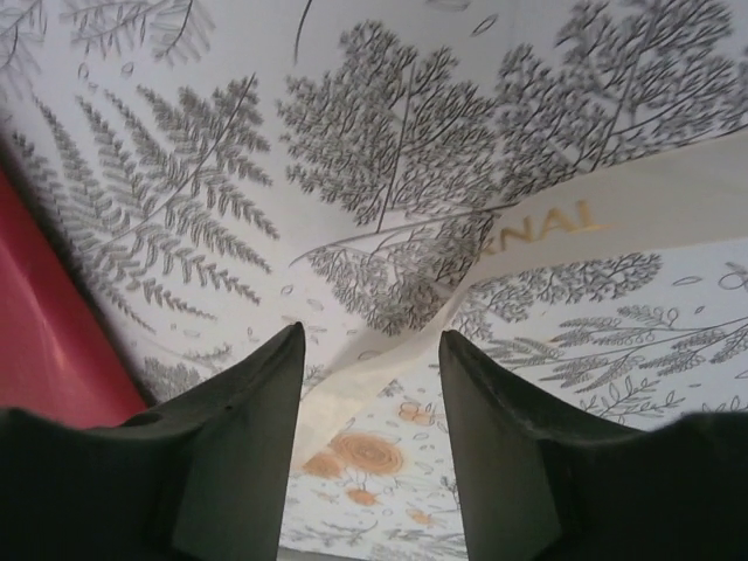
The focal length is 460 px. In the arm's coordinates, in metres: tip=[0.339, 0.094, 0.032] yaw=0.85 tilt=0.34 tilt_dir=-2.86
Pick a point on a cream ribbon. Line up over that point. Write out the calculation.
Cream ribbon: pixel (681, 198)
Going straight down, the gripper lands at: (388, 295)
Gap right in the image ≈ 0.076 m
Gap up in the image ≈ 0.052 m
Image right, in the arm's axes = (cos(yaw), sin(yaw)) = (cos(0.85), sin(0.85)) = (0.660, 0.751)
Image up, in the arm's axes = (-sin(yaw), cos(yaw)) = (-0.751, 0.660)
Move = gap right × image right + gap up × image up = 0.076 × (0.660, 0.751) + 0.052 × (-0.751, 0.660) = (0.011, 0.091) m
New position = tip + move = (0.339, 0.094) + (0.011, 0.091) = (0.350, 0.185) m
Length of the move = √(0.011² + 0.091²) = 0.092 m
Already lined up (within 0.02 m)? 0.092 ≥ 0.02, so no
